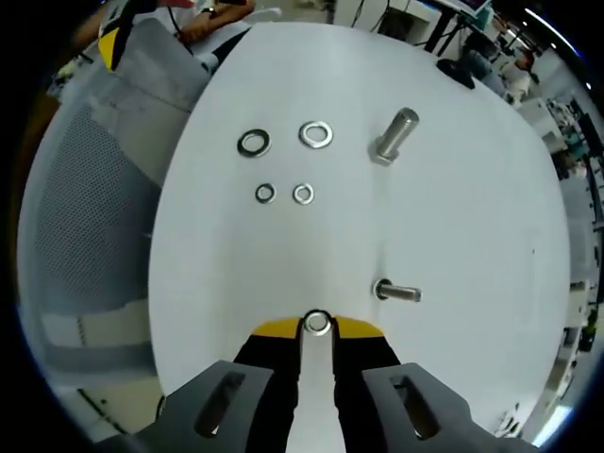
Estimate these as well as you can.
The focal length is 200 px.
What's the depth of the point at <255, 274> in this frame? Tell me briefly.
Around 16.3 cm.
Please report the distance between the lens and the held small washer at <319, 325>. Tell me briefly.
About 12.0 cm from the camera.
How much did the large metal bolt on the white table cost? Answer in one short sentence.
The photo can't tell me what the bolt cost.
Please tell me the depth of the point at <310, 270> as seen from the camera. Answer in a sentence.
The point at <310, 270> sits about 16.7 cm away.
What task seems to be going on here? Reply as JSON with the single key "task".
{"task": "picking up or placing a small metal ring with a gripper"}
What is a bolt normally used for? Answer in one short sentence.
A bolt is normally used to fasten parts together.
